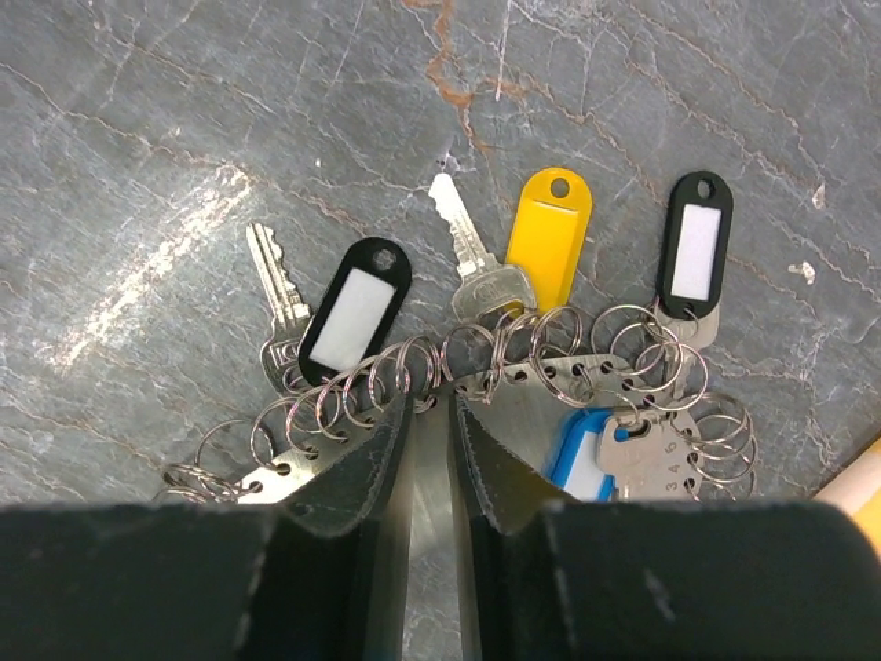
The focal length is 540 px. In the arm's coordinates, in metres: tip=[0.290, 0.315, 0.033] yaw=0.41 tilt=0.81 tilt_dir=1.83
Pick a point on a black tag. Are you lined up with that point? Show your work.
Black tag: at (347, 331)
Where the gripper would land if lowered straight down: (422, 395)
Gap right in the picture ≈ -0.023 m
Gap up in the picture ≈ 0.020 m
Picture right, in the arm's axes = (cos(yaw), sin(yaw)) = (cos(0.41), sin(0.41)) = (0.917, 0.399)
Picture up, in the arm's axes = (-sin(yaw), cos(yaw)) = (-0.399, 0.917)
Move = gap right × picture right + gap up × picture up = -0.023 × (0.917, 0.399) + 0.020 × (-0.399, 0.917) = (-0.029, 0.009) m
New position = tip + move = (0.290, 0.315) + (-0.029, 0.009) = (0.261, 0.324) m
Length of the move = √((-0.029)² + 0.009²) = 0.030 m
Lined up (within 0.02 m)? 0.030 ≥ 0.02, so no
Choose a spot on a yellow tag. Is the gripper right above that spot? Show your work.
Yellow tag: at (555, 207)
Where the gripper would land if lowered straight down: (422, 395)
Gap right in the picture ≈ 0.040 m
Gap up in the picture ≈ 0.057 m
Picture right, in the arm's axes = (cos(yaw), sin(yaw)) = (cos(0.41), sin(0.41)) = (0.917, 0.399)
Picture up, in the arm's axes = (-sin(yaw), cos(yaw)) = (-0.399, 0.917)
Move = gap right × picture right + gap up × picture up = 0.040 × (0.917, 0.399) + 0.057 × (-0.399, 0.917) = (0.014, 0.068) m
New position = tip + move = (0.290, 0.315) + (0.014, 0.068) = (0.304, 0.383) m
Length of the move = √(0.014² + 0.068²) = 0.069 m
Lined up (within 0.02 m)? 0.069 ≥ 0.02, so no
